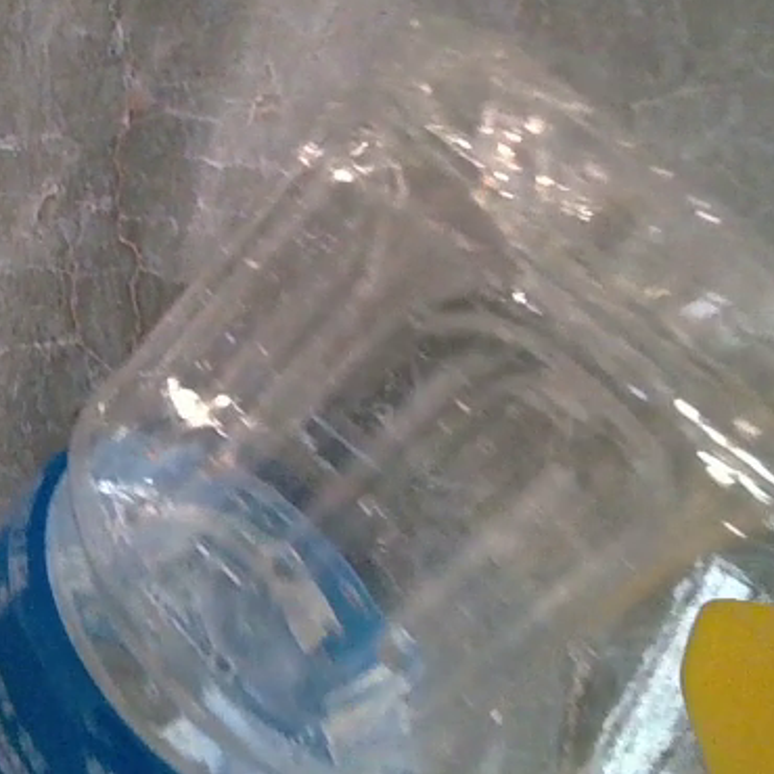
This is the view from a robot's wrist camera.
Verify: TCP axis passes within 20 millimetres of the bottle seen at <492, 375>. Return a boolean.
False
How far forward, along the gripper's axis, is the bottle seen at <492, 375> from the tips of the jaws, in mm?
Around 43 millimetres to go.
